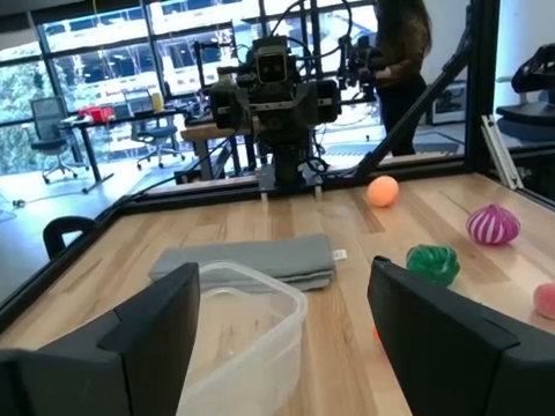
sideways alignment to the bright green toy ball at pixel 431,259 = Right: 18.4 centimeters.
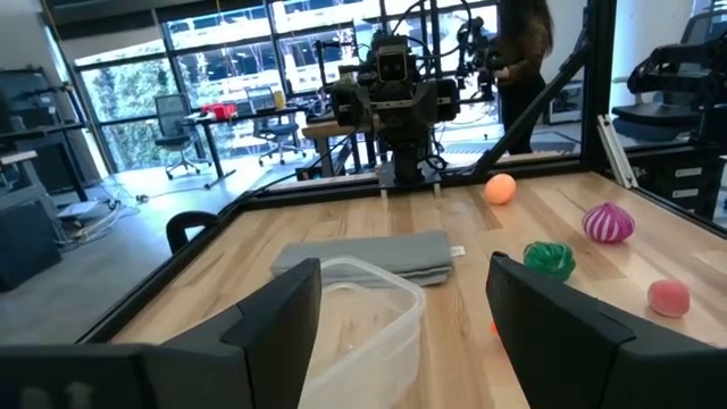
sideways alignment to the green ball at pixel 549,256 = Right: 18.4 centimeters.
